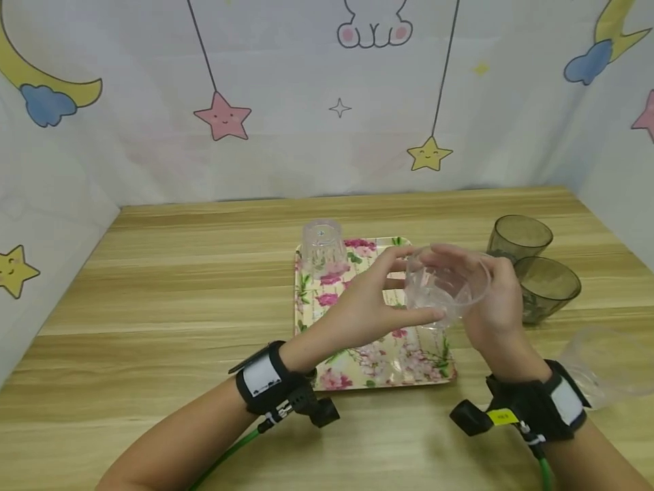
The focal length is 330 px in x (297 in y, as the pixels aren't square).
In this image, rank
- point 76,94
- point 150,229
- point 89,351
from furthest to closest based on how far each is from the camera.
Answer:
point 150,229, point 76,94, point 89,351

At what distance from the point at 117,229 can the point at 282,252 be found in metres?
0.359

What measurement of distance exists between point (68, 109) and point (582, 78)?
91.1 cm

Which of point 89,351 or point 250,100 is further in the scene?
point 250,100

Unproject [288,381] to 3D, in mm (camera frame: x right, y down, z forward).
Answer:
(-35, 137, 302)

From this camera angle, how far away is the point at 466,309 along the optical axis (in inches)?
14.74

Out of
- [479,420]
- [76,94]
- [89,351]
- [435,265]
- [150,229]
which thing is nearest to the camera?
[479,420]

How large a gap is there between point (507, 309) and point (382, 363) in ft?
0.673

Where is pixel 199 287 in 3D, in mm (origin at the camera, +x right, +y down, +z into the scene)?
(-216, 79, 560)

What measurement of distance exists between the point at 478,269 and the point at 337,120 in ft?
1.404

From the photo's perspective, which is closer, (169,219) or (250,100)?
(250,100)

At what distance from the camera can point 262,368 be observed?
306mm

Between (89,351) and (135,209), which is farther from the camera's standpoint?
(135,209)

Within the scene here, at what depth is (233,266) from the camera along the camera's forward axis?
0.594m

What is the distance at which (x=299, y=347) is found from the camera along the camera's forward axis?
304 mm

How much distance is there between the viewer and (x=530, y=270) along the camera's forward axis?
511 millimetres

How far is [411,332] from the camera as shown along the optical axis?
1.619 feet

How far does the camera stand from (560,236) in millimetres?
628

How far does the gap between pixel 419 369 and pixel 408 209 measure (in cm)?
37.8

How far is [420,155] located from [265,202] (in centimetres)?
35.5

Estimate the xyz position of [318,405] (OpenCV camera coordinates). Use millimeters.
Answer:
(-8, 173, 325)

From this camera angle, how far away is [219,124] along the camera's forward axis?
627 millimetres

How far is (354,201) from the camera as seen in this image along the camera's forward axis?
0.753 meters
